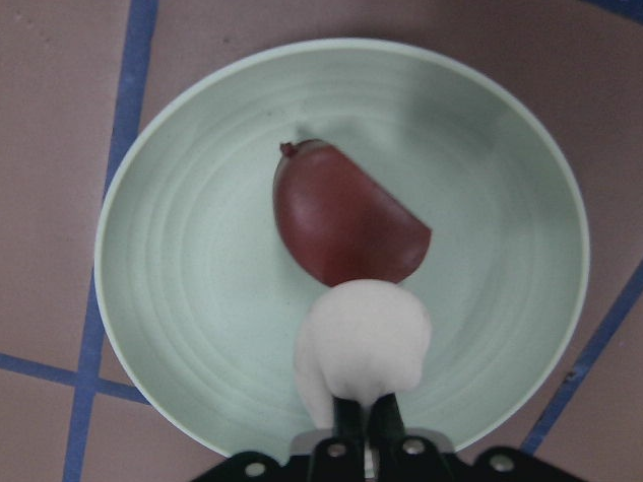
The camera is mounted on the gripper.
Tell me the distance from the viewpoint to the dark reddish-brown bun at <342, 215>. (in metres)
0.162 m from the camera.

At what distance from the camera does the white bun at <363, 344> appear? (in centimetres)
Depth: 15.5 cm.

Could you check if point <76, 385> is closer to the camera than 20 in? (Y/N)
Y

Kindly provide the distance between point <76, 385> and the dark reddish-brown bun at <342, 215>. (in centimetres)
Looks like 17.6 cm.

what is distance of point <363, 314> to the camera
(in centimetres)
It's 16.1 cm away.

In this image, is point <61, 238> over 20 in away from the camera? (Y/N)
N

